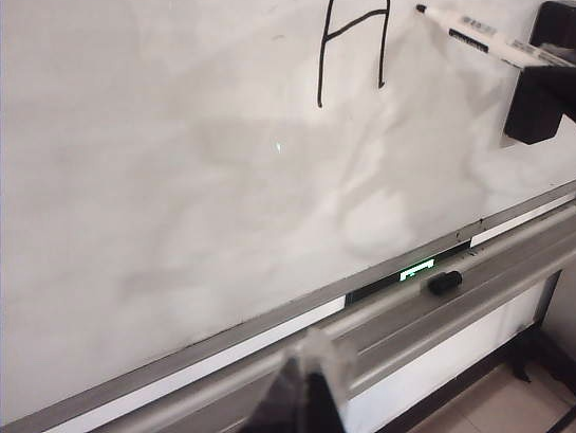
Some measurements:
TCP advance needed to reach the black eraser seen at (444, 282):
29.7cm
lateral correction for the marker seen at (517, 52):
Right
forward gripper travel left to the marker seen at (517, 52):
22.1cm
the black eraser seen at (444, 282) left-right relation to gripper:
Right
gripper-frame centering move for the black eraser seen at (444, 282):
Right 10.2cm, down 23.4cm
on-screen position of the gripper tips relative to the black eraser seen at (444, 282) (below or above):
Below
